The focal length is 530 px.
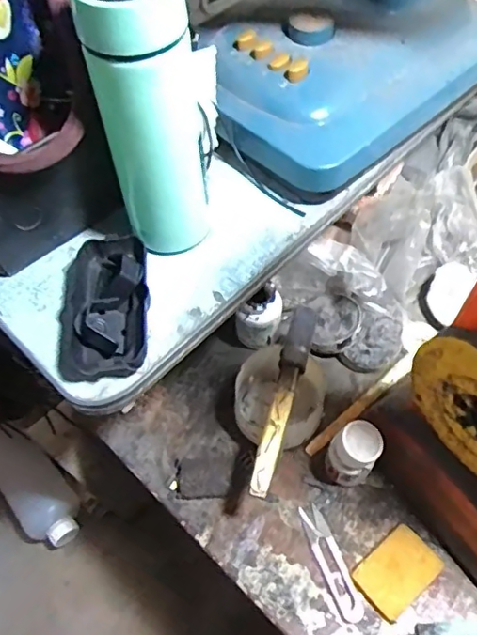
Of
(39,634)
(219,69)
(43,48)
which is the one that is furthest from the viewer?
(39,634)

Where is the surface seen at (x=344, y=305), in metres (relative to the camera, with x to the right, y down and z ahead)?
(0.118, -0.013, 0.586)

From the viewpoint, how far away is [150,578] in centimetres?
84.2

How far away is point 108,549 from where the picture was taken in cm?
87.3

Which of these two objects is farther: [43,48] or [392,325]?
[392,325]

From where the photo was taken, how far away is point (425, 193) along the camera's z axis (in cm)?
55.3

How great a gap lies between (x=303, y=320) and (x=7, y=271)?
0.269 meters

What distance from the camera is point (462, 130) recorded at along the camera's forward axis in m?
0.651

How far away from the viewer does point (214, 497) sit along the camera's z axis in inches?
19.96

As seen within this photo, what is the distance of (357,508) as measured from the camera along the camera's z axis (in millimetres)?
499

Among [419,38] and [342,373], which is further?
[342,373]

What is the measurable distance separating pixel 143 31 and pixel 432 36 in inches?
11.89

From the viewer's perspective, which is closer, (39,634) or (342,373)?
(342,373)

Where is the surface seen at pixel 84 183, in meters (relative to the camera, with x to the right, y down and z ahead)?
(-0.117, -0.101, 0.399)

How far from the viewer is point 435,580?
0.464 m

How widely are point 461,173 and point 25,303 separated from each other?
50.2cm

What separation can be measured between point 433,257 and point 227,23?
0.327m

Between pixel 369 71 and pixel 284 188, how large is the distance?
11.9 centimetres

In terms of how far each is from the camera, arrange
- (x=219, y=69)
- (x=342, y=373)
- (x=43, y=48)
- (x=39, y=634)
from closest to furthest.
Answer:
(x=43, y=48) → (x=219, y=69) → (x=342, y=373) → (x=39, y=634)

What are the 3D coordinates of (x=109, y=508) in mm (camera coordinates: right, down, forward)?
(-211, 314, 857)

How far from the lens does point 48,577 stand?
82.7cm

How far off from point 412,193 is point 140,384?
1.192 feet

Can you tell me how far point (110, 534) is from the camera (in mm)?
878
